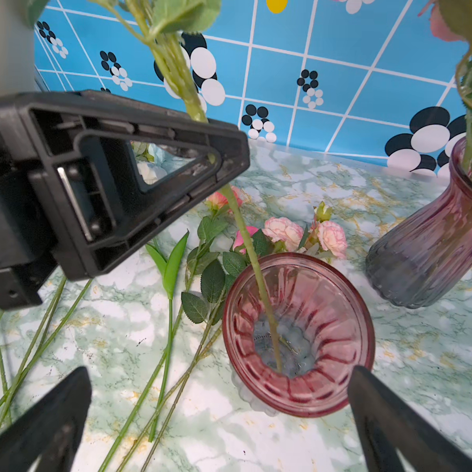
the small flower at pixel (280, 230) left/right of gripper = right
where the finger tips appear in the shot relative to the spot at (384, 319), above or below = below
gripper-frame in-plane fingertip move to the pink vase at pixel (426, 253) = right 25 centimeters; down 7 centimeters
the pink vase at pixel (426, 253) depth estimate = 31 centimeters
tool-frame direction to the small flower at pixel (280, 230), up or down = down
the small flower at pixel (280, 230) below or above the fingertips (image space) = above
